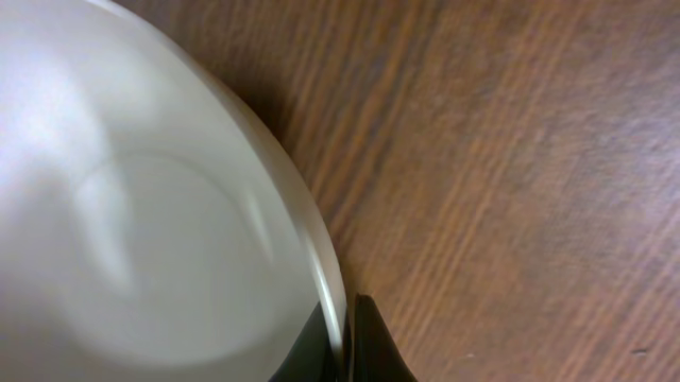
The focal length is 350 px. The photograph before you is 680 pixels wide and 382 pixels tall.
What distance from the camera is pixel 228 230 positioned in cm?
13.0

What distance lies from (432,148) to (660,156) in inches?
2.23

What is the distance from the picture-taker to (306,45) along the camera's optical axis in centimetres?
11.4

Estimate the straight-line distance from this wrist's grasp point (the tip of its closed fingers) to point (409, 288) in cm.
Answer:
2.9

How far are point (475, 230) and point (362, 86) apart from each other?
0.06 m

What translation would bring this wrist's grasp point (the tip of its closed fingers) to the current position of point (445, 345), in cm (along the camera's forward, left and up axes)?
(1.5, -3.5, -1.5)

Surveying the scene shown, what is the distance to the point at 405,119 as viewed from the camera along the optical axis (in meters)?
0.11

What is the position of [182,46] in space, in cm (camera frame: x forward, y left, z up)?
(13.0, 5.9, 5.5)

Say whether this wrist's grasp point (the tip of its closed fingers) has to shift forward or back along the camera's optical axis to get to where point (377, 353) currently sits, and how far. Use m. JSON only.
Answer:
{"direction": "back", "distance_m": 0.031}

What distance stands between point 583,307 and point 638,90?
0.06 m

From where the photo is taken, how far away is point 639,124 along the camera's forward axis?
88mm

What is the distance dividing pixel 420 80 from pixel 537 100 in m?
0.03

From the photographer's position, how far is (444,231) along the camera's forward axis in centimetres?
10.6

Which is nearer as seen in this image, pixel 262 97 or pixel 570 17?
pixel 570 17

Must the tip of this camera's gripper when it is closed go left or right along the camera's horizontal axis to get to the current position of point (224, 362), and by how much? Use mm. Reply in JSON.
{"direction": "left", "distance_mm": 45}

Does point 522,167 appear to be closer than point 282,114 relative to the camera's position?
Yes

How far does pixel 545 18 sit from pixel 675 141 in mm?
45

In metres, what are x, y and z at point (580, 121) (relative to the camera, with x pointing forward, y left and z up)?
(0.092, -0.066, 0.018)

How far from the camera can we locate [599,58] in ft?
0.29

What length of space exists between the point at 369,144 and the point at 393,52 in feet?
0.10

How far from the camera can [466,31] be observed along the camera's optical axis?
0.10 metres

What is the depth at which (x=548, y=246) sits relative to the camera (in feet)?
0.32

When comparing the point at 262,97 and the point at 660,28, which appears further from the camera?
the point at 262,97

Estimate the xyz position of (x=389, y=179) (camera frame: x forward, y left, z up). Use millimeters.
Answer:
(110, -17, 3)

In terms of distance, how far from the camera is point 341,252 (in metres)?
0.12
